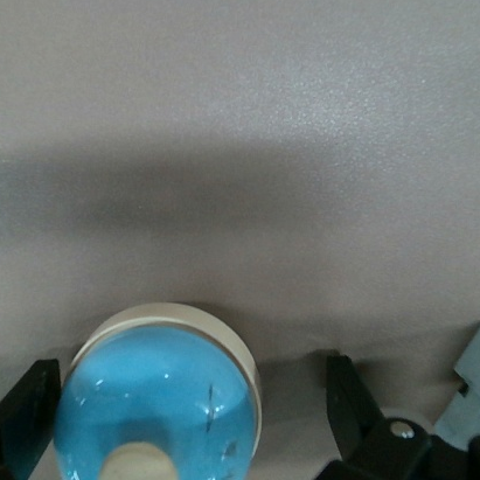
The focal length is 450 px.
Question: The gripper tips — how far from the blue bell at column 158, row 385, in centimeters?
Answer: 5.0cm.

